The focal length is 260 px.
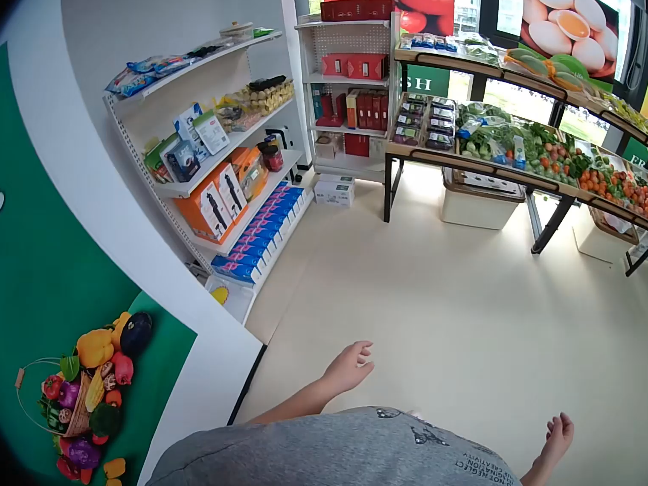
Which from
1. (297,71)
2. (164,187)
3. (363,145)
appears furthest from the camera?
(363,145)

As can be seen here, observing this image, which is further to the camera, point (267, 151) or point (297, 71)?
point (297, 71)

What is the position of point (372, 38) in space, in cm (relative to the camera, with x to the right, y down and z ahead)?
(29.0, -141.3, 139.3)

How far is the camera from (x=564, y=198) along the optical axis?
3.541 ft

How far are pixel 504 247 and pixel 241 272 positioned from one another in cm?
170.5

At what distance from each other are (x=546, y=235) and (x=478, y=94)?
1.084 meters

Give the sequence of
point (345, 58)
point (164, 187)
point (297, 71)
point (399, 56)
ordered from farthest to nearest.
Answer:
point (297, 71)
point (345, 58)
point (399, 56)
point (164, 187)

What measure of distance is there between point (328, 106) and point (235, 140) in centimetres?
112.3

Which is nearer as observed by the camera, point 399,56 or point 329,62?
point 399,56

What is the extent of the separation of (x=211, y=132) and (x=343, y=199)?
109.4 centimetres

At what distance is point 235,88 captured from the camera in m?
1.275

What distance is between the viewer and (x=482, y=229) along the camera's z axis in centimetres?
157.9

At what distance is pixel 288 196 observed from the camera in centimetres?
173.4

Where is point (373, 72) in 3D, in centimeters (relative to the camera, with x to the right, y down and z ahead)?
(28.8, -108.7, 140.4)

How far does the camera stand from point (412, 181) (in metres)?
1.995

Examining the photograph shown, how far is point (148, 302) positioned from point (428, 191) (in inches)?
75.97

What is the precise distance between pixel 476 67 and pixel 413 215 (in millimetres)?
1107

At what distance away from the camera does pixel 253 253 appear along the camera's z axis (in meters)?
1.470

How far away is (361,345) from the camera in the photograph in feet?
1.584

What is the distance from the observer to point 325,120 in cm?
192.7

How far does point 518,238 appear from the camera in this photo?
1492 mm

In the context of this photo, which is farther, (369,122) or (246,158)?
(369,122)

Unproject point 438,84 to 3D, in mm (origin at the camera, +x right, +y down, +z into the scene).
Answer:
(863, -1235, 1630)
